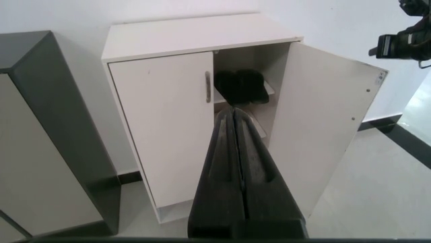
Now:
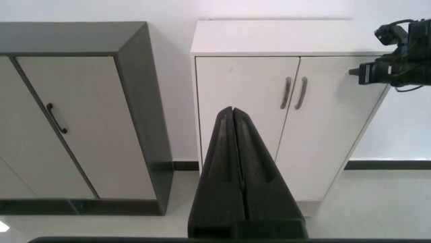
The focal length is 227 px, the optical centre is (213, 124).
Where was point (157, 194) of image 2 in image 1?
[102, 214]
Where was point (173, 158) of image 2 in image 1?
[117, 172]
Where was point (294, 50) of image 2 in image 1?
[206, 46]
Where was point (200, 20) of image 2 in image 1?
[113, 25]
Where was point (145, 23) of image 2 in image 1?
[50, 32]
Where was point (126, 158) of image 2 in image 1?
[55, 184]
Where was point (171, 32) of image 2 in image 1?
[84, 40]
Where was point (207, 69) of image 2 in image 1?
[124, 75]
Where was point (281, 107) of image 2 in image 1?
[207, 101]
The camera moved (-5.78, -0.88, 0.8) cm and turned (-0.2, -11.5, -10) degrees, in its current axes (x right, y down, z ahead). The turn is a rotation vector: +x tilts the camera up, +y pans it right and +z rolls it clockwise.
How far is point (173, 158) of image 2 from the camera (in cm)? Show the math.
In image 1: (117, 172)
Lens distortion: small
Corrected for the turn = (117, 172) rotated by (0.2, 11.5, 10) degrees = (161, 156)
Shift in x = 161 − 173 = -12 px
Pixels from centre = 161 − 213 = -52 px
Depth = (focal length × move right − pixels from centre × move ahead) ÷ shift = (227 × (-5.78) − (-52) × 0.8) ÷ (-12) = (-1312.06 − (-41.6)) ÷ (-12) = -1270.46 ÷ (-12) = 105.9 cm
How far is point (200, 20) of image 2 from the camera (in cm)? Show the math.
In image 1: (113, 25)
Lens distortion: small
Corrected for the turn = (113, 25) rotated by (0.2, 11.5, 10) degrees = (181, 19)
Shift in x = 181 − 200 = -19 px
Pixels from centre = 181 − 213 = -32 px
Depth = (focal length × move right − pixels from centre × move ahead) ÷ shift = (227 × (-5.78) − (-32) × 0.8) ÷ (-19) = (-1312.06 − (-25.6)) ÷ (-19) = -1286.46 ÷ (-19) = 67.7 cm
